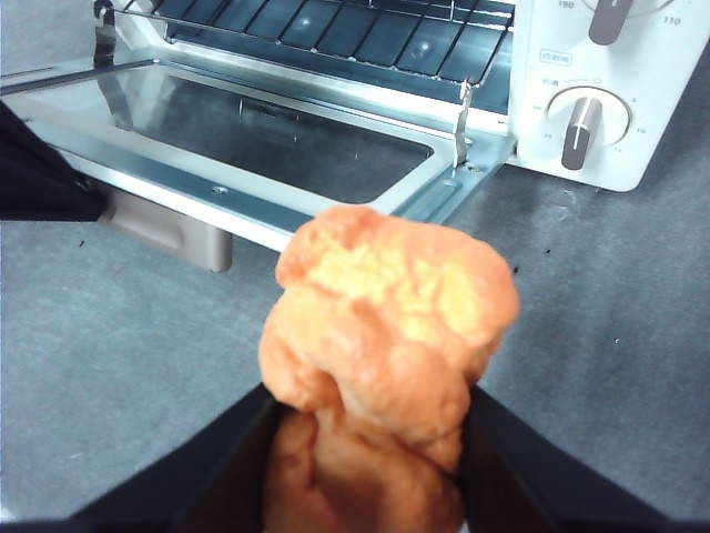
how far is the handle at (168,228) from the spot at pixel (560,401) in real life
Use a full sentence.
The segment joining the spot at pixel (560,401) and the handle at (168,228) has a length of 20.5 centimeters.
how far is the open door at (256,189) from the bread at (388,322) in real life
Use a full sentence.
The segment joining the bread at (388,322) and the open door at (256,189) has a length of 13.3 centimeters.
how far is the spot at pixel (383,392) from the spot at pixel (627,425) in real life
Use a full sentence.
The segment joining the spot at pixel (627,425) and the spot at pixel (383,392) has a length of 21.1 centimeters.
how far is the spot at pixel (547,211) from the spot at pixel (270,255) in real life
Use a full sentence.
The segment joining the spot at pixel (270,255) and the spot at pixel (547,211) has a length of 17.5 centimeters.
how far is the spot at pixel (555,113) from the spot at pixel (31,412) in real life
Use a full sentence.
The segment joining the spot at pixel (31,412) and the spot at pixel (555,113) has a length of 34.6 centimeters.
Tell me: the spot at pixel (627,425) or the spot at pixel (383,392), which is nearer the camera? Use a full sentence.
In the comparison between the spot at pixel (627,425) and the spot at pixel (383,392), the closer to the camera is the spot at pixel (383,392).
From this vantage point, how far off is the bread at (388,322)? Use a full sentence.
Along the camera's viewing axis, the bread at (388,322) is 9.2 centimeters out.
